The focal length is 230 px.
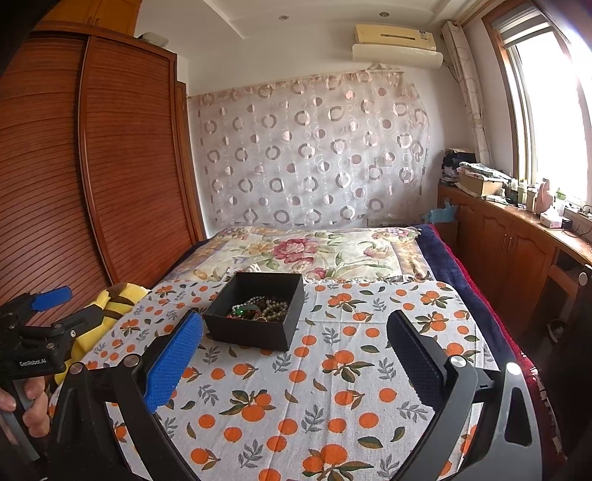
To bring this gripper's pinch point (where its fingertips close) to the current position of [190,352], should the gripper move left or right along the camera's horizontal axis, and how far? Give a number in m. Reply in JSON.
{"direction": "left", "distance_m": 0.051}

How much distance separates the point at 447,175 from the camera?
67.80 inches

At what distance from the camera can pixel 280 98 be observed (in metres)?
1.820

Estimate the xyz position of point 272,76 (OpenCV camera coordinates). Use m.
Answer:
(-0.220, -1.701, 1.757)

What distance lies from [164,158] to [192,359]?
4.103ft

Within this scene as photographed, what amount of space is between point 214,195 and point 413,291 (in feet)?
7.598

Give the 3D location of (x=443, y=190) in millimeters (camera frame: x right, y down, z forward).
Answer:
(1402, -554, 1764)

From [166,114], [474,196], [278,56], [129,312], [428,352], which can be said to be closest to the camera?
[428,352]

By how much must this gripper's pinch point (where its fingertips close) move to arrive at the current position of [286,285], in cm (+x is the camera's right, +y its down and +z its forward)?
(-1.6, 2.5, 26.6)

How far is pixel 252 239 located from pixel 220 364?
1.210 m

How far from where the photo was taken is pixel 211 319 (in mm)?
305

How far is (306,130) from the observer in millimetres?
1916

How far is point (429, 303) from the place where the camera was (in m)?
0.343

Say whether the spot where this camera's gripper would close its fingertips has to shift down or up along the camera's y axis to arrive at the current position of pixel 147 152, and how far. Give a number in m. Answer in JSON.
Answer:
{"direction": "up", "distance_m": 0.559}

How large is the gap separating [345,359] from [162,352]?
25.9 cm

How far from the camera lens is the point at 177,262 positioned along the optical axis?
3.975 ft

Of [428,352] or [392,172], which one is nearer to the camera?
[428,352]

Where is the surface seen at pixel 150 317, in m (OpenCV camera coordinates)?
(-0.298, 0.140, 0.387)

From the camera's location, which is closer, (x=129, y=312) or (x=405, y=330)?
(x=405, y=330)

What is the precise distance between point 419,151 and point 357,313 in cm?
205.4

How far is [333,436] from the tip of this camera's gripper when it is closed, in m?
0.169

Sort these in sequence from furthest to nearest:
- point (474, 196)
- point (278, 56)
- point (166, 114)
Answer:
point (278, 56) > point (474, 196) > point (166, 114)

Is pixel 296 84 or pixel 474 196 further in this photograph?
pixel 296 84

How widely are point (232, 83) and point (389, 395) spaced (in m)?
2.592

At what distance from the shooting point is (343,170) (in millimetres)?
2019

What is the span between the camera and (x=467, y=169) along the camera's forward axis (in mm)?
1305

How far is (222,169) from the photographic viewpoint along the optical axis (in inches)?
86.15
